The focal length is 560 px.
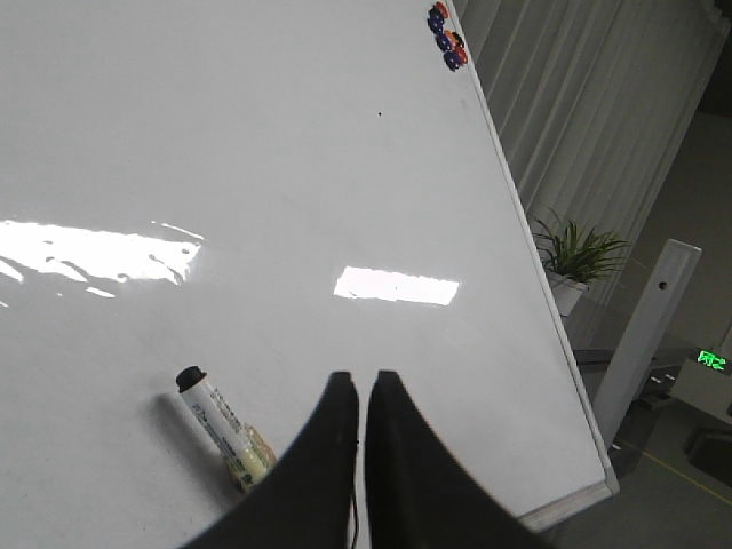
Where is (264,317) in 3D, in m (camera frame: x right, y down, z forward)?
(-0.063, 0.041, 0.350)

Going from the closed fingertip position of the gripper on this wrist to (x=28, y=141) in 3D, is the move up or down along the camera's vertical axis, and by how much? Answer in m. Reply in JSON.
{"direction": "up", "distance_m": 0.086}

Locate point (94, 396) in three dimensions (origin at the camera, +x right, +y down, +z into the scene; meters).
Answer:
(-0.124, 0.066, 0.260)

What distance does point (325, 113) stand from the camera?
1.524 feet

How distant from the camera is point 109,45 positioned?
12.75 inches

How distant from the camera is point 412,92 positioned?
23.53 inches

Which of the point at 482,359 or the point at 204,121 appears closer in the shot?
the point at 204,121

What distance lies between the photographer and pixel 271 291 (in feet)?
1.184

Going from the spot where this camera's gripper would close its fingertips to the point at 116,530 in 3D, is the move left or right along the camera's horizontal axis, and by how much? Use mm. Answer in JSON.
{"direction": "left", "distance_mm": 108}

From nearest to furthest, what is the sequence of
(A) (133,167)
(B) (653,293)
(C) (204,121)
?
1. (A) (133,167)
2. (C) (204,121)
3. (B) (653,293)

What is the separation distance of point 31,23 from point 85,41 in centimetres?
2.6

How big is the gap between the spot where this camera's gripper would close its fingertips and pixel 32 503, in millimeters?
186

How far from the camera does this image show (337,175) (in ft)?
1.481

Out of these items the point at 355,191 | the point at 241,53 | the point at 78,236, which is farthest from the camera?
the point at 355,191

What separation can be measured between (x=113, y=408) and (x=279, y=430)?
9.8 cm

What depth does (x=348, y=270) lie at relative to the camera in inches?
16.68

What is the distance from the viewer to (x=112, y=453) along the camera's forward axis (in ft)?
0.843

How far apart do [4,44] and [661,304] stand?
2.098 ft

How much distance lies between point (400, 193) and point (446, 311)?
11.4cm

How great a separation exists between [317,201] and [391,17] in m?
0.303

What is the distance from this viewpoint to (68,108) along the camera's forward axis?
0.970ft

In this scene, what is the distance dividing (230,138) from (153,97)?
54 mm

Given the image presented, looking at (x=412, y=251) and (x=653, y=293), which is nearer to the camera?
(x=412, y=251)

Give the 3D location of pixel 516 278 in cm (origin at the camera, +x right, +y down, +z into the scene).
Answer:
(16.6, 3.0, 62.8)

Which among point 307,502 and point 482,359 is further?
point 482,359

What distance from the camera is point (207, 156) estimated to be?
355mm

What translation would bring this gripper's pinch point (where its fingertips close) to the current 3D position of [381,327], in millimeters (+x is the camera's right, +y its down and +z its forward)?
(12, 25, 316)
